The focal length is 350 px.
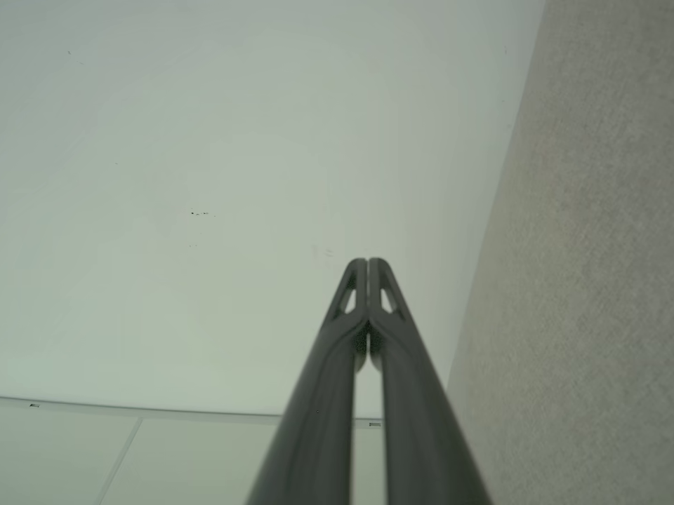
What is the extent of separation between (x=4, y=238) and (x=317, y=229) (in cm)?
62.1

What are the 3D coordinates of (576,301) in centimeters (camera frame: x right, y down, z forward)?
(14.4, 2.9, 19.2)

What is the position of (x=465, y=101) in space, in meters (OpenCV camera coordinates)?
(0.198, -0.235, 0.509)

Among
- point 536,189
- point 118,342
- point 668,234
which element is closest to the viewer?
point 668,234

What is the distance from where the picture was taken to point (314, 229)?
2.214 ft

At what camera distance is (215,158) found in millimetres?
607

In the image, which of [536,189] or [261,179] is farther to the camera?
[261,179]

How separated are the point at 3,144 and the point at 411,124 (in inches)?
27.12

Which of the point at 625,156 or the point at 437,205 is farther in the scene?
the point at 437,205

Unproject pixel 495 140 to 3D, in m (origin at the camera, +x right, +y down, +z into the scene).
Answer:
(0.260, -0.185, 0.538)

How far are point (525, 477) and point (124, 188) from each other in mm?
735

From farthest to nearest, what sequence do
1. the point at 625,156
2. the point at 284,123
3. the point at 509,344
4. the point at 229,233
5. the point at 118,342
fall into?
1. the point at 118,342
2. the point at 229,233
3. the point at 284,123
4. the point at 509,344
5. the point at 625,156

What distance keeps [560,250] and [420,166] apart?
39.7 cm

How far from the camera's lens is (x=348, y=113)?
0.54 m

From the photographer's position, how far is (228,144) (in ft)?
1.94

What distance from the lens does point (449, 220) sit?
0.64m

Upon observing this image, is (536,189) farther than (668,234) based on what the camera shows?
Yes

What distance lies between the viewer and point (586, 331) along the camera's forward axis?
0.604 ft

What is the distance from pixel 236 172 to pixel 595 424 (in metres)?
0.60

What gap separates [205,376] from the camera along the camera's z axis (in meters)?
0.88

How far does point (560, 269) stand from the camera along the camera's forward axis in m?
0.21

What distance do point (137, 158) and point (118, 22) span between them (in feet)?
0.68

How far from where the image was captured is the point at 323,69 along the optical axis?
0.50 metres
